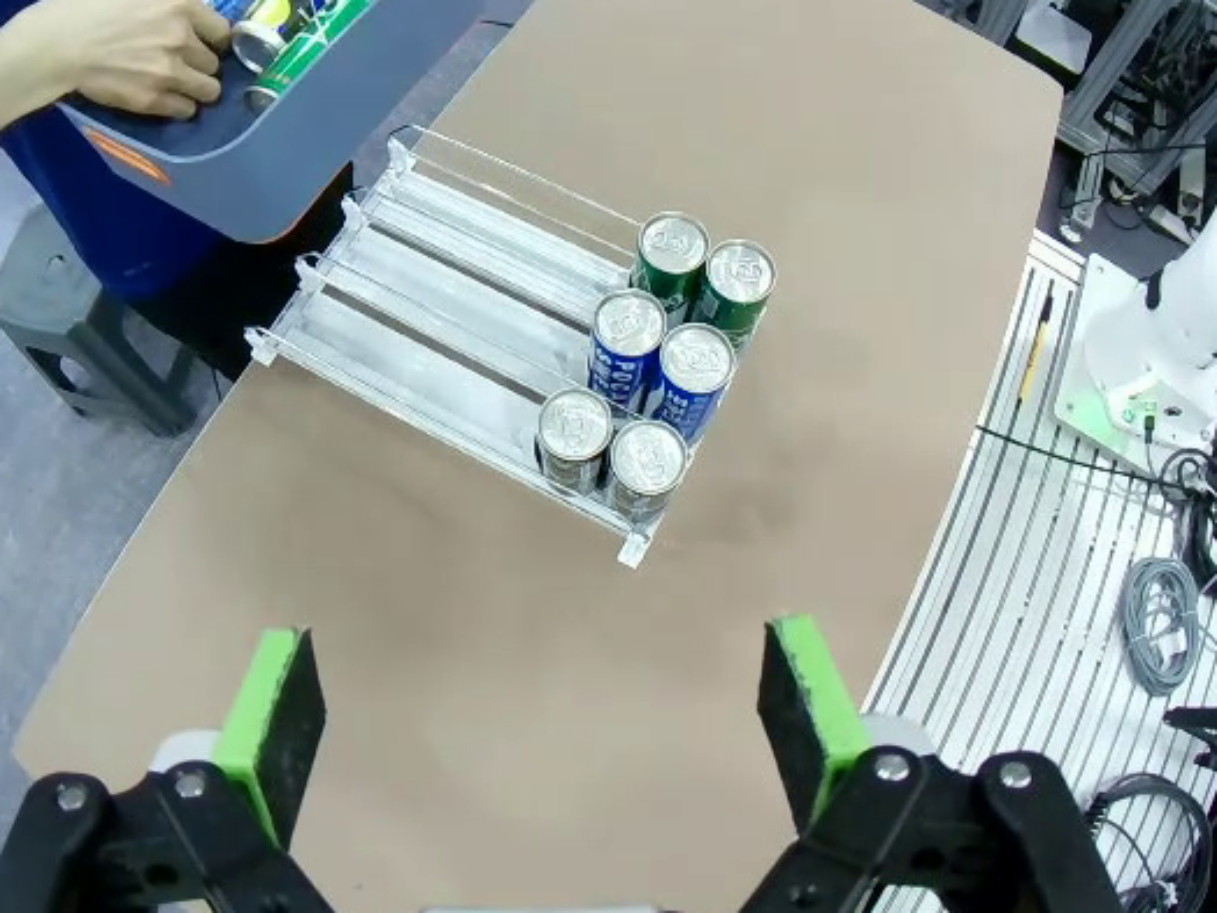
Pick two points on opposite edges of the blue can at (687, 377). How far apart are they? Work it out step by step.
Real size: about 4.5 cm
Edge pixels: (660, 363), (720, 394)
Apparent size = sqrt((720 - 660)^2 + (394 - 363)^2) = 68 px
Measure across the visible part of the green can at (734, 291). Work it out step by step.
Real size: about 4.8 cm
Edge pixels: (704, 278), (766, 305)
Apparent size = sqrt((766 - 704)^2 + (305 - 278)^2) = 68 px
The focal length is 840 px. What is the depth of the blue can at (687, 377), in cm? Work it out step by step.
Distance = focal length * real size / apparent size = 840 * 4.5 / 68 = 55.6 cm
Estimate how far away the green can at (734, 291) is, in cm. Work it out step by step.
Distance = focal length * real size / apparent size = 840 * 4.8 / 68 = 59.3 cm
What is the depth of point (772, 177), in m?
0.780
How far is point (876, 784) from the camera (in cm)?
9.5
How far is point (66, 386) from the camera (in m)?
1.558
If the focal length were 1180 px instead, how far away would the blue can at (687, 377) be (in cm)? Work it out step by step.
Distance = focal length * real size / apparent size = 1180 * 4.5 / 68 = 78.1 cm
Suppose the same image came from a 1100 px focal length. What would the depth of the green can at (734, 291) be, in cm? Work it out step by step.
Distance = focal length * real size / apparent size = 1100 * 4.8 / 68 = 77.6 cm
